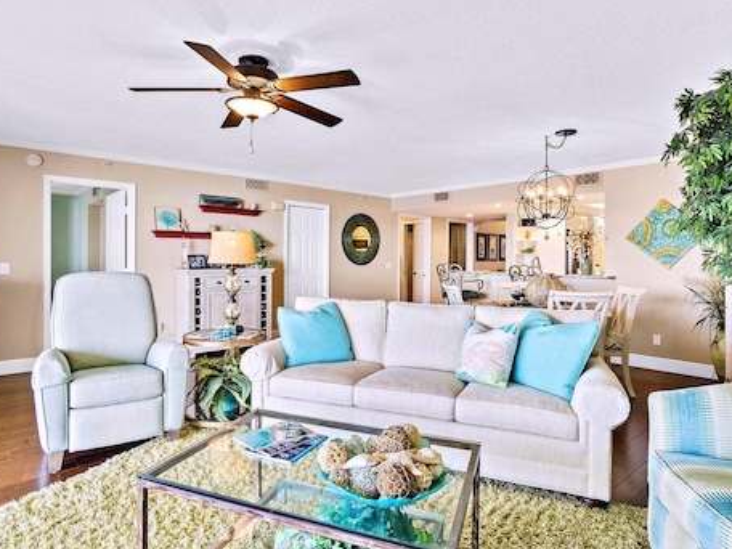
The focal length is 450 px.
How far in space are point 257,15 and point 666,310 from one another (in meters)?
5.10

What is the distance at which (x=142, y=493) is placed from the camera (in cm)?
144

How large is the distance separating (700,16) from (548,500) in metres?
2.43

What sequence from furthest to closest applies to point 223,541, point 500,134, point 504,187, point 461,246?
point 461,246 → point 504,187 → point 500,134 → point 223,541

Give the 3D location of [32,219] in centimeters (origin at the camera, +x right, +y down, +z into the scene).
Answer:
(-347, -57, 444)

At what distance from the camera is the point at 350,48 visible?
254 cm

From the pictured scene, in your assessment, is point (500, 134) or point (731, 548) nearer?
point (731, 548)

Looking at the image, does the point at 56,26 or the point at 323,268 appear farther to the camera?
the point at 323,268

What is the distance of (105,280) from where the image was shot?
9.46 feet

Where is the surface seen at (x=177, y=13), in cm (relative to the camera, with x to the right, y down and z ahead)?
(-93, -127, 214)

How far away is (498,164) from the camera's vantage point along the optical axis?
5588 mm

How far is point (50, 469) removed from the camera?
2.31 m

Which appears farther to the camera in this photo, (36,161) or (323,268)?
(323,268)

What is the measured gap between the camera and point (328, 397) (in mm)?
2654

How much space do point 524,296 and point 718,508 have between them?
3.29m

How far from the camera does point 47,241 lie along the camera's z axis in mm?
4508

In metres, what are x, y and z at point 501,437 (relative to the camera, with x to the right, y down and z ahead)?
(0.67, 0.82, 2.29)

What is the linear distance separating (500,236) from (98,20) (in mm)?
10904

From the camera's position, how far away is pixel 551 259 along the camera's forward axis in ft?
31.2

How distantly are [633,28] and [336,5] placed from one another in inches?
59.3

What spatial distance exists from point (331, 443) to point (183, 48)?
90.3 inches

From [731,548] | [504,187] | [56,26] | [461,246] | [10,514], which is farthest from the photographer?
[461,246]

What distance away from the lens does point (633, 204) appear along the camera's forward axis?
5.32 metres
